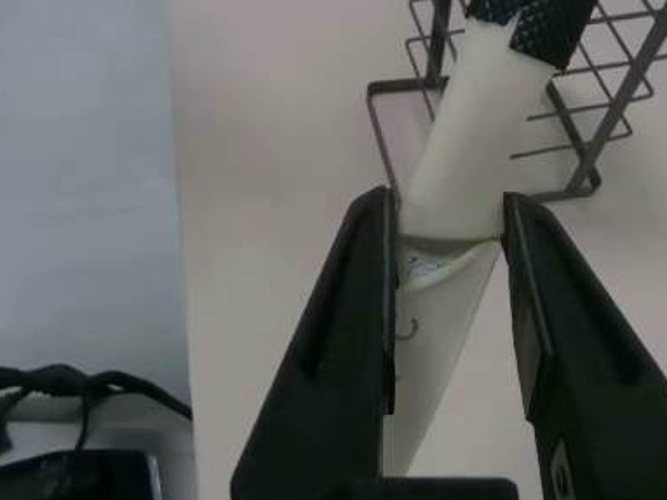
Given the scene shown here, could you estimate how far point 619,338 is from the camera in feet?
0.264

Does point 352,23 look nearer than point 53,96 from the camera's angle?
Yes

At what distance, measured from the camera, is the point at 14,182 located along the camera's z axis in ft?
4.792

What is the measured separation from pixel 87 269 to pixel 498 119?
4.454 feet

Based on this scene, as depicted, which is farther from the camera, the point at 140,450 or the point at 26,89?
the point at 26,89

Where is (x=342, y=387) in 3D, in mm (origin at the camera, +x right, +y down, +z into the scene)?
(1, 18, 78)

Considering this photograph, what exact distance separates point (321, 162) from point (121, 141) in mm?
1220

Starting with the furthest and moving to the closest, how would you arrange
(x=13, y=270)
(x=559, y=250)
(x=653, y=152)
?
(x=13, y=270) > (x=653, y=152) > (x=559, y=250)

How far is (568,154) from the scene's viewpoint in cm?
41.8

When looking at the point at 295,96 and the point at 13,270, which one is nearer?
the point at 295,96

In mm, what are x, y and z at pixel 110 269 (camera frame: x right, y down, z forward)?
(-483, 41, 1329)

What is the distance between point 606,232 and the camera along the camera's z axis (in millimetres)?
388

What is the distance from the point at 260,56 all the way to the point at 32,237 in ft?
3.655

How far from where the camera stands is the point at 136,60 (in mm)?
1630

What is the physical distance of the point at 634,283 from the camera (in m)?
0.368

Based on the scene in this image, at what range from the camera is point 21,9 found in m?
1.744

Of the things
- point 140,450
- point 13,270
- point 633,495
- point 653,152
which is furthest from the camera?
point 13,270

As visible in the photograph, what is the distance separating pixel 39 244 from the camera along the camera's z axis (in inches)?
54.05

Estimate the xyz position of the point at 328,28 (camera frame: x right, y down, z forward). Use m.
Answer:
(-0.004, -0.189, 0.483)

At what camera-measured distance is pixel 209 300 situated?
1.179 feet

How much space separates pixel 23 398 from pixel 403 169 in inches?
32.42

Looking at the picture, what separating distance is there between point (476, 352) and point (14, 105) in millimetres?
1587

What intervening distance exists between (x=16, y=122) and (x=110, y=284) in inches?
22.15
